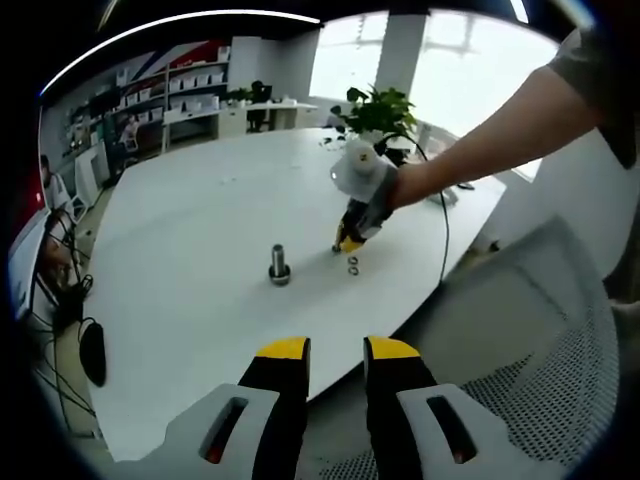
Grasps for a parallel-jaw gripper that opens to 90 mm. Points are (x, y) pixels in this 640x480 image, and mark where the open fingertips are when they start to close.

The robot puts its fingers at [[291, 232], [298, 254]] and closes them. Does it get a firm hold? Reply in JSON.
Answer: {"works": false, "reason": "misses"}

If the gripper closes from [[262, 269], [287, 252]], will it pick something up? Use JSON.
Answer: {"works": true}

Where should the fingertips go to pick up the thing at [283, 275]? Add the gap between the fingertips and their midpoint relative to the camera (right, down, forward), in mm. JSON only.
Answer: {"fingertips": [[265, 263], [291, 263]], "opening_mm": 39, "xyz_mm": [-84, 30, 316]}

